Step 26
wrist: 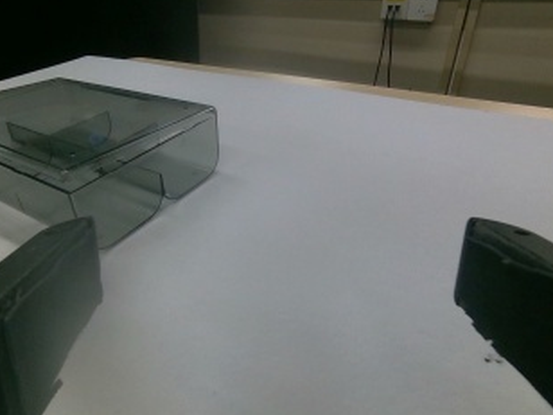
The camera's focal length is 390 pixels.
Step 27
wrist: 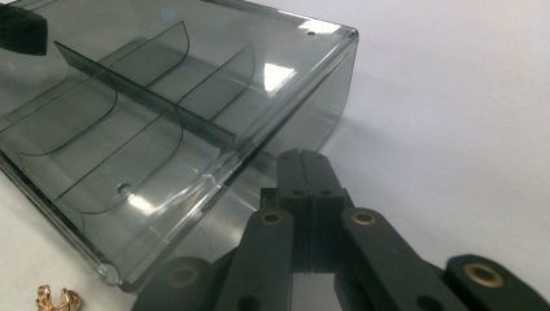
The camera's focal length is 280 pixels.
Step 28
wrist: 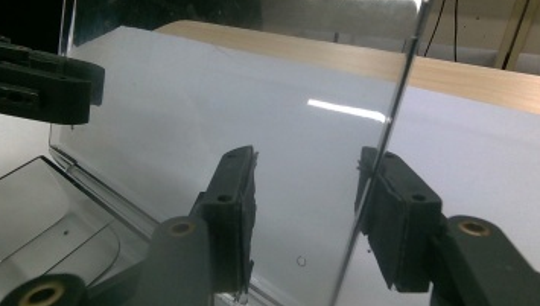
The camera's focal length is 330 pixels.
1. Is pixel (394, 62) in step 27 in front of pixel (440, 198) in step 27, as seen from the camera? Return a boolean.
False
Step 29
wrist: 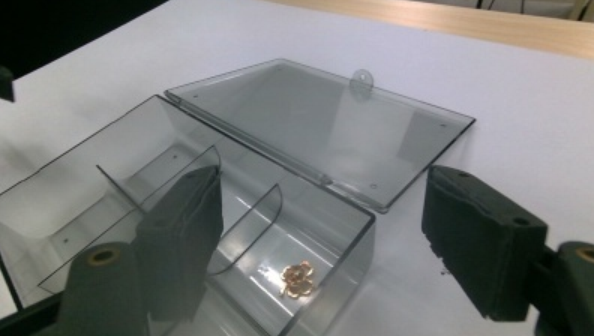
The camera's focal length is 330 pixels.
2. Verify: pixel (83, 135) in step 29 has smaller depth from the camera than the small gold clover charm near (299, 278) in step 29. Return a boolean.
False
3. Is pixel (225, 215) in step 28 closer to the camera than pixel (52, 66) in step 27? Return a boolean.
True
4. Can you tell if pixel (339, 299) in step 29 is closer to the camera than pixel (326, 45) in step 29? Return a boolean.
True
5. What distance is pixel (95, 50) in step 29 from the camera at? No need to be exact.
0.43m.
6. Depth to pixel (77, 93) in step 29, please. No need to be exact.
0.35m.
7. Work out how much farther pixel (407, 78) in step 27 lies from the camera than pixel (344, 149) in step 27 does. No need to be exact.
0.03m.
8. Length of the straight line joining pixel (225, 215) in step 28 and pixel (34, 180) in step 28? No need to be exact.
0.17m.
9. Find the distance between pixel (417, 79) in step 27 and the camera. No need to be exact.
0.17m.
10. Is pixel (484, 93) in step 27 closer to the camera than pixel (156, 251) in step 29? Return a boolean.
False
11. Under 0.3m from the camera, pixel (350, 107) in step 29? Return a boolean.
True
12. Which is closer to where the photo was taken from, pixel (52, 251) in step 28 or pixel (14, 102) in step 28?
Pixel (14, 102) in step 28.
